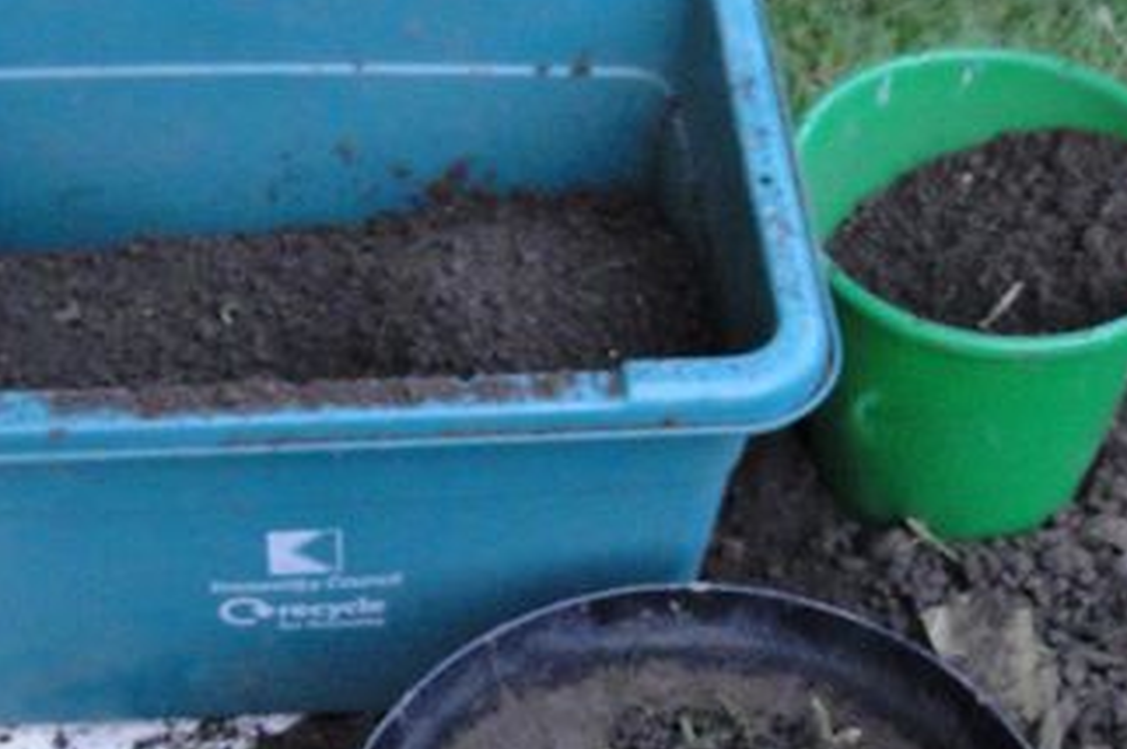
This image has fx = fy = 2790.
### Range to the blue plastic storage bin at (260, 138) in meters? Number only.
1.5

